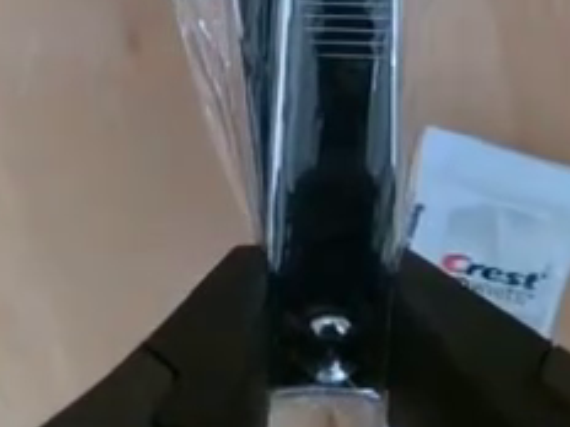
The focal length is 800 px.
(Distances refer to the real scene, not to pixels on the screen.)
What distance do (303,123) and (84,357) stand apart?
0.251 feet

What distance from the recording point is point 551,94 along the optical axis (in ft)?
0.481

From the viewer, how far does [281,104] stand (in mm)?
94

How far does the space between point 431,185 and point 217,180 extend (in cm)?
3.8

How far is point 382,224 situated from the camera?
9.6cm

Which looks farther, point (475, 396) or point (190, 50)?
point (190, 50)

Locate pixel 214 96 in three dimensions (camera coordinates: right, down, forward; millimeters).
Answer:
(-12, -21, 139)

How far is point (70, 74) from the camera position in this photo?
13.5cm

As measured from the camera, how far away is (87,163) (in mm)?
139

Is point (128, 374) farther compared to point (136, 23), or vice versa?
point (136, 23)

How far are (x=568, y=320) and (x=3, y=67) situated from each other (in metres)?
0.116

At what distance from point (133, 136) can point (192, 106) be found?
0.038ft

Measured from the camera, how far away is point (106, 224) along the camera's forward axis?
0.467 ft

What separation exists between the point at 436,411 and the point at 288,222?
27 millimetres

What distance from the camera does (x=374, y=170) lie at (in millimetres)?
95

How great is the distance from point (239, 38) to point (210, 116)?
4.6 cm

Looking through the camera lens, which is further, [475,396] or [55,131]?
[55,131]

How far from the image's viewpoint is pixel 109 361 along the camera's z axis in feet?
0.490

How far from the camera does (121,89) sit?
13.7cm

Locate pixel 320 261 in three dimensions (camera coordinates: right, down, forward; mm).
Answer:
(4, 6, 96)

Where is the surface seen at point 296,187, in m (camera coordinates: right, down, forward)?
(0.001, -0.003, 0.095)
